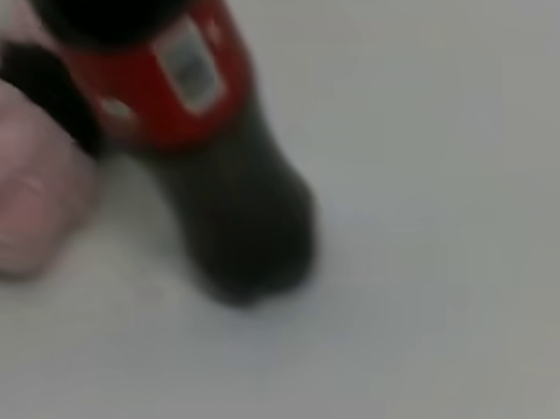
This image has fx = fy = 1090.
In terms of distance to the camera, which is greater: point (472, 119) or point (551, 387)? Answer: Point (472, 119).
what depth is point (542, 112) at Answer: 46.5 centimetres.
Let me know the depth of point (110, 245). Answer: 48.9 centimetres.
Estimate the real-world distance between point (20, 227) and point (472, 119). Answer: 20.2 centimetres.
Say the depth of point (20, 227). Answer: 48.2 centimetres.
